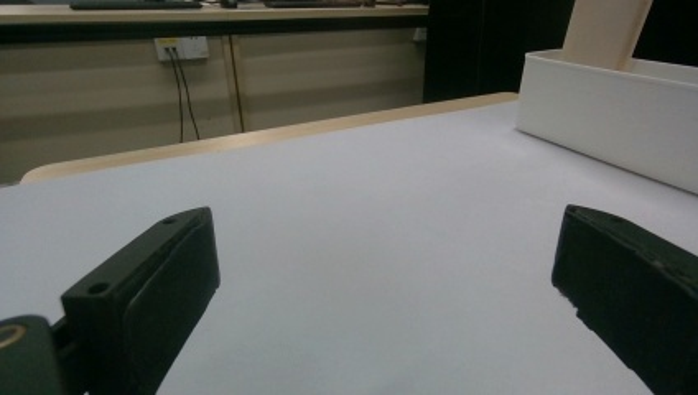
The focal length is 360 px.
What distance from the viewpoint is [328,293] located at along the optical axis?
0.224m

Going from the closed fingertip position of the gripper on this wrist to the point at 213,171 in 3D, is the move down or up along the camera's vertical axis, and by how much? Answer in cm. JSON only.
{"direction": "up", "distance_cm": 3.3}

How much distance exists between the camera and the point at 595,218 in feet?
0.265

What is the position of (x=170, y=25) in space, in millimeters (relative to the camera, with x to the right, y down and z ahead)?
(-470, -453, 931)

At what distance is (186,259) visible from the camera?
79 mm

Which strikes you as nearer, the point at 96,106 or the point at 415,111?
the point at 415,111

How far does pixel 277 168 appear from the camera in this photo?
1.194 feet

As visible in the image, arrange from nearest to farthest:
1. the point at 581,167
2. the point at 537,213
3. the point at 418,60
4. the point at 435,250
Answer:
the point at 435,250
the point at 537,213
the point at 581,167
the point at 418,60

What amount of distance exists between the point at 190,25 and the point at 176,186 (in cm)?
81.9

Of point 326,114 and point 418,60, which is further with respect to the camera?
point 418,60

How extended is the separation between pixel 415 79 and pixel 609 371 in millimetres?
1863

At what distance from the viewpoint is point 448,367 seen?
0.181 meters

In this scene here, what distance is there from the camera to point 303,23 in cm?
110.1

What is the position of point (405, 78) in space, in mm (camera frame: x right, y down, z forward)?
(291, -621, 1850)

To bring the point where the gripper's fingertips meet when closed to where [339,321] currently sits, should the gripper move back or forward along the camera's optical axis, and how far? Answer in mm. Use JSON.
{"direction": "forward", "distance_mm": 92}

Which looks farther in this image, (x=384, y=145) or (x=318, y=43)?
(x=318, y=43)

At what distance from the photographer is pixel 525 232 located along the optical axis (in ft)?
0.925

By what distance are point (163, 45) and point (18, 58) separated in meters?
0.398

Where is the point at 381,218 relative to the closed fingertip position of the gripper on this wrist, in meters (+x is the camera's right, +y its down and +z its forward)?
(0.016, 0.009, 0.182)

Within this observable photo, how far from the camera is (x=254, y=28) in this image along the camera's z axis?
103.8cm

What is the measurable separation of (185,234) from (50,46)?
4.656 feet

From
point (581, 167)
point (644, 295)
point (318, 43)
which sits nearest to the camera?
point (644, 295)

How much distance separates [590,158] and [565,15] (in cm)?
96.6

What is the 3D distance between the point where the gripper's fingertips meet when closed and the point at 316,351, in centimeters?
10.9

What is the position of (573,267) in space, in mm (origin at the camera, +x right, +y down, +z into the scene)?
(54, 17, 85)

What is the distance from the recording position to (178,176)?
0.343m

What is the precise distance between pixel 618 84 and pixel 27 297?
51.4 centimetres
